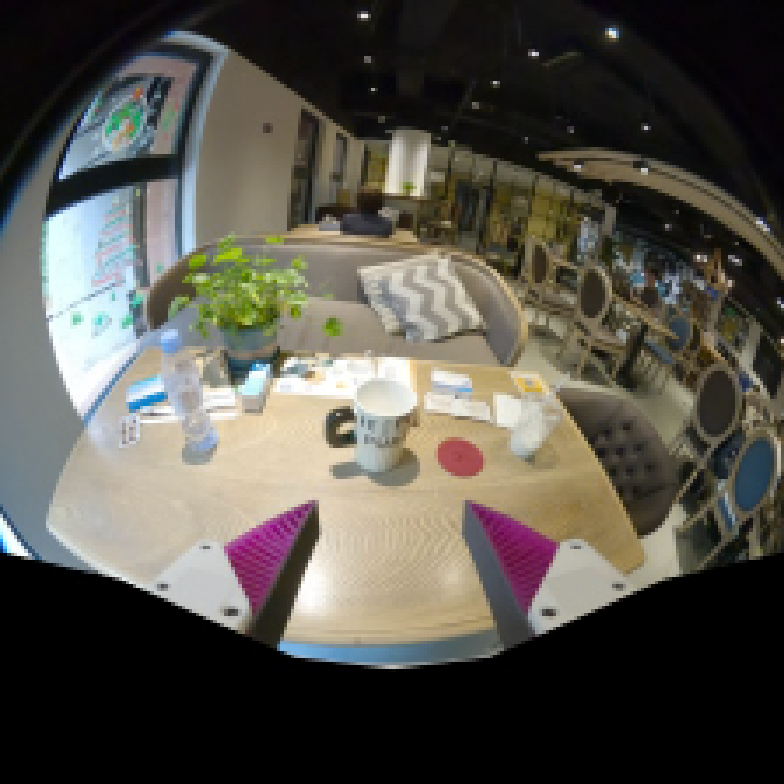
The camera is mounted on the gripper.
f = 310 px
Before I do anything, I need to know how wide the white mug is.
12.1 centimeters
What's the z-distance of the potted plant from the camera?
52.3 centimeters
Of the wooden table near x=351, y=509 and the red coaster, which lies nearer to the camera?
the wooden table
